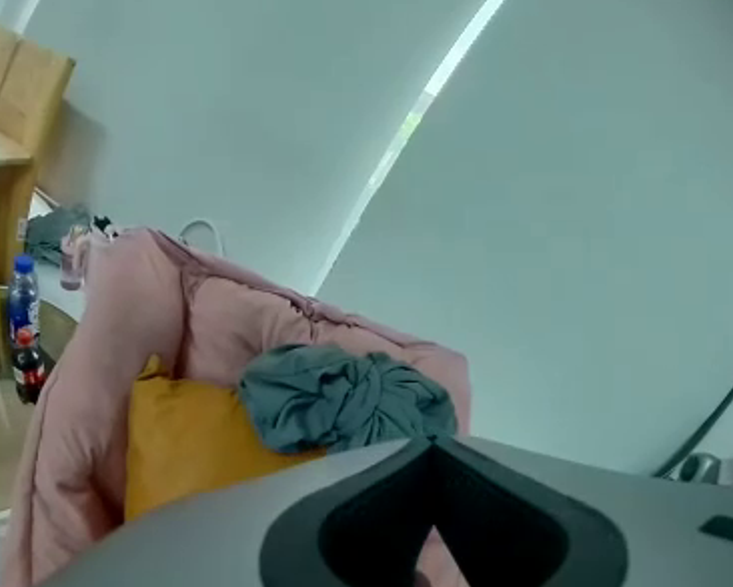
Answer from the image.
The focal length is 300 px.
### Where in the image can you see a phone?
This image doesn't seem to have a phone in it.

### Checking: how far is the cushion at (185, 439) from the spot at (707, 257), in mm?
1363mm

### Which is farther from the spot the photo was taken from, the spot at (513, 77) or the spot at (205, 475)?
the spot at (513, 77)

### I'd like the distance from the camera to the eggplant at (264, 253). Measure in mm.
This photo doesn't show any eggplant.

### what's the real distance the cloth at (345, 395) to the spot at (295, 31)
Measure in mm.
858mm

